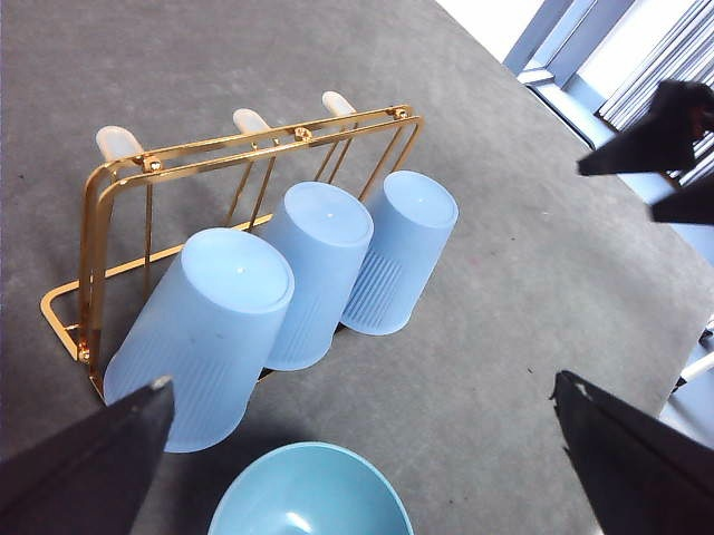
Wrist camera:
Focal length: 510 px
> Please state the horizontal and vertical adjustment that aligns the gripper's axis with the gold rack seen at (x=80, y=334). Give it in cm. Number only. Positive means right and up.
[-17.2, -7.4]
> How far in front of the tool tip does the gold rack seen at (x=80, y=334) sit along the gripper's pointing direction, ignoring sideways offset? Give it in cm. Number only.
16.8
